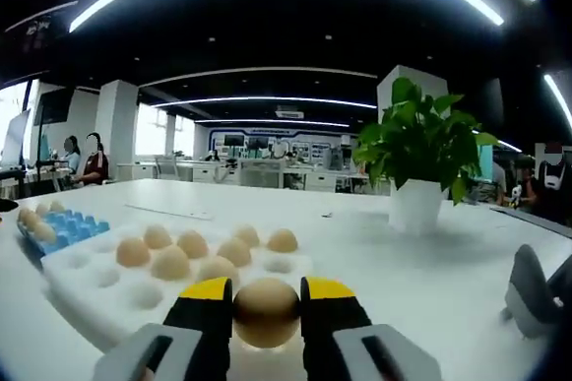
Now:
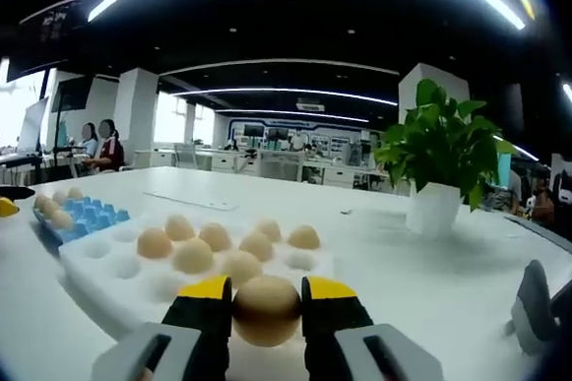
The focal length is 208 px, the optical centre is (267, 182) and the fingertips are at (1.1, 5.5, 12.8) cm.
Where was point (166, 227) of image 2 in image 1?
[144, 236]
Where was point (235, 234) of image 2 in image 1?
[213, 241]
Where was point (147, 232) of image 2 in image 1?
[125, 242]
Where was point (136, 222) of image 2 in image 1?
[115, 232]
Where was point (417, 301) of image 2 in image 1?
[405, 297]
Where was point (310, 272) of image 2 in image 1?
[292, 274]
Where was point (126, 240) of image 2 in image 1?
[106, 250]
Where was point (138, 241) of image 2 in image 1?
[117, 251]
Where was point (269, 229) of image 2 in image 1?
[247, 235]
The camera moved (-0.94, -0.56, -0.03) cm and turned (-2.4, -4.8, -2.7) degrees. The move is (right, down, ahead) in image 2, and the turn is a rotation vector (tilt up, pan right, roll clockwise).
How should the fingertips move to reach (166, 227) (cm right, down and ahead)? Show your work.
In image 1: (144, 236)
Lens distortion: too large to triangulate
Depth ≈ 24.5 cm
Right of the camera ≈ -13.2 cm
Down from the camera ≈ 5.9 cm
From the fingertips = (right, down, depth) − fingertips = (-13.2, 5.9, 24.5) − (1.1, 5.5, 12.8) = (-14.3, 0.4, 11.7) cm
Would closing now pinch that exact spot? no
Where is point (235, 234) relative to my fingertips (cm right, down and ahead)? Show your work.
In image 1: (213, 241)
Lens distortion: small
Without the rotation = (213, 241) rotated by (2.4, 4.8, 2.7) degrees = (229, 229)
Parallax in x = 229 − 235 = -6 px, too small to triangulate
Depth ≈ 27.3 cm
Right of the camera ≈ -4.3 cm
Down from the camera ≈ 7.1 cm
From the fingertips = (right, down, depth) − fingertips = (-4.3, 7.1, 27.3) − (1.1, 5.5, 12.8) = (-5.4, 1.6, 14.5) cm
Would closing now pinch that exact spot? no
